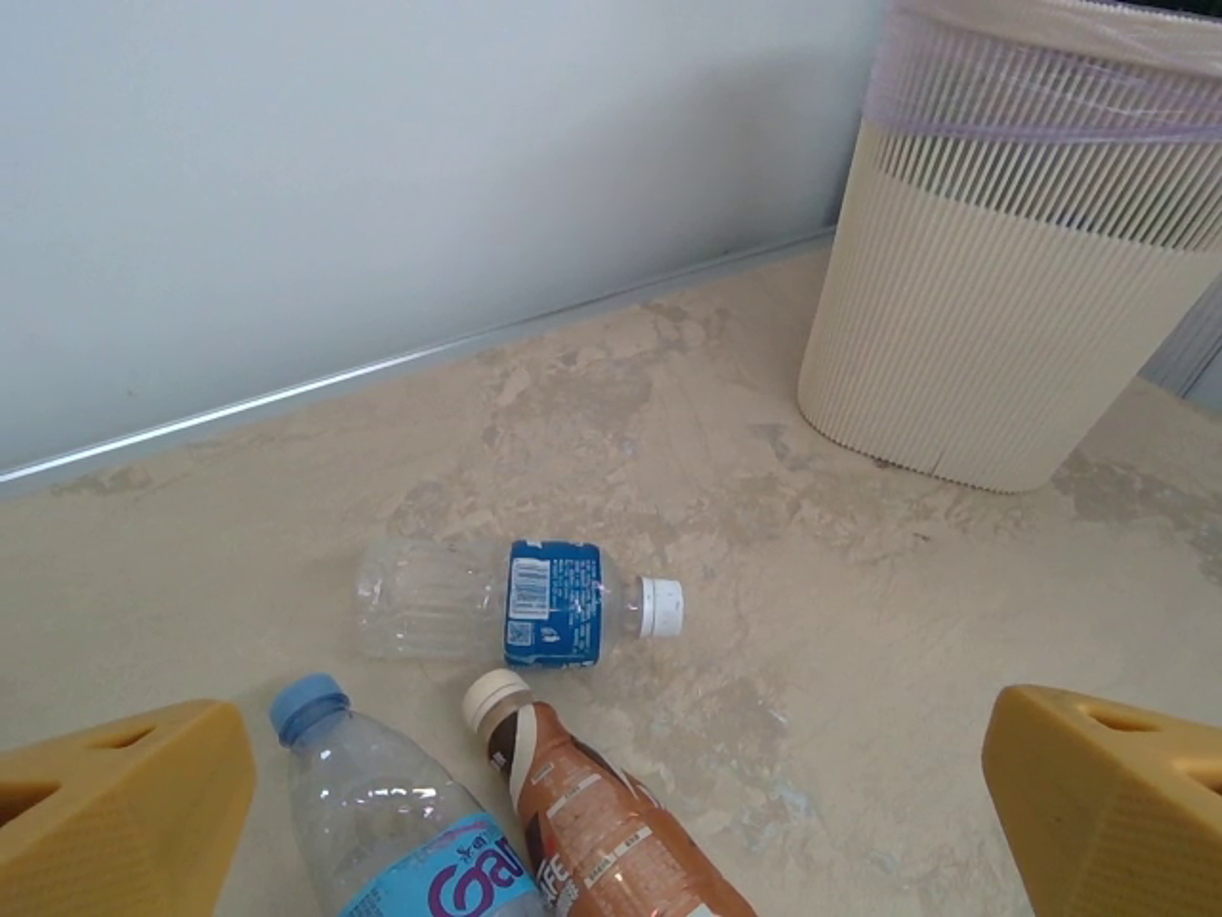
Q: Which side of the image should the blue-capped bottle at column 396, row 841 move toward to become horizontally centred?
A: right
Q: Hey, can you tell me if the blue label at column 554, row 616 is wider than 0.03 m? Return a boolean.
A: true
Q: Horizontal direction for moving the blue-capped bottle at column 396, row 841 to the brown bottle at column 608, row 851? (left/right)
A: right
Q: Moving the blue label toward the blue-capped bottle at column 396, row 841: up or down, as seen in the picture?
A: down
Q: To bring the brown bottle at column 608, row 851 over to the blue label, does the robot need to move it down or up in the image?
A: up
